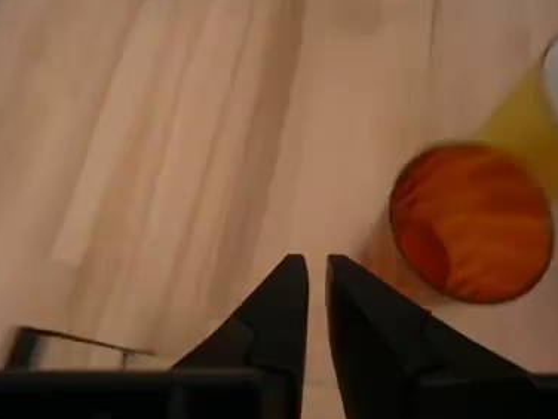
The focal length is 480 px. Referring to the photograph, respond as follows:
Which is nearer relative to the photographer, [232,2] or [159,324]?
[159,324]

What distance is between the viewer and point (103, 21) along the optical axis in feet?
1.326

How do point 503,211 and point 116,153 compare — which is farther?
point 116,153

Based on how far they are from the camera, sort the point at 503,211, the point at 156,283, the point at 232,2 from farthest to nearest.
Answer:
the point at 232,2, the point at 156,283, the point at 503,211

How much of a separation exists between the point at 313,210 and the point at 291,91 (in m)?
0.106

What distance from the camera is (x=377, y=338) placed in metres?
0.071

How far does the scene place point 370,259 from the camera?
0.363 m

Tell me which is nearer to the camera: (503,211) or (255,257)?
(503,211)

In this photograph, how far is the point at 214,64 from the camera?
0.403m

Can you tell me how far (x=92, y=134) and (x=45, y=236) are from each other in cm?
8.6

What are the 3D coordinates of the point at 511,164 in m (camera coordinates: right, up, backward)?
(0.134, 0.026, -0.274)

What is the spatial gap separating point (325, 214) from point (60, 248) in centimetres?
19.7

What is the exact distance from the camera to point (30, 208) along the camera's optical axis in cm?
35.0

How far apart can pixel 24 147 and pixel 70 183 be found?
0.047m

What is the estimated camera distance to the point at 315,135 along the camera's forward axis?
0.393 m

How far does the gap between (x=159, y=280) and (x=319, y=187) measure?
0.459 ft

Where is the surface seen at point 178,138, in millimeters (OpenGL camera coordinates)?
(-79, 56, -379)

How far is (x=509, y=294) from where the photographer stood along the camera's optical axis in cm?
25.5

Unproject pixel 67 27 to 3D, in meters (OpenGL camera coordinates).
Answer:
(-0.178, 0.153, -0.399)

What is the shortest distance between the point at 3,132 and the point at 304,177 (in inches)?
9.21

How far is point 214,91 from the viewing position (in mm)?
395

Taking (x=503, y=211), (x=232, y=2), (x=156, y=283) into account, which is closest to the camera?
(x=503, y=211)

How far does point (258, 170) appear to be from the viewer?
1.243 ft
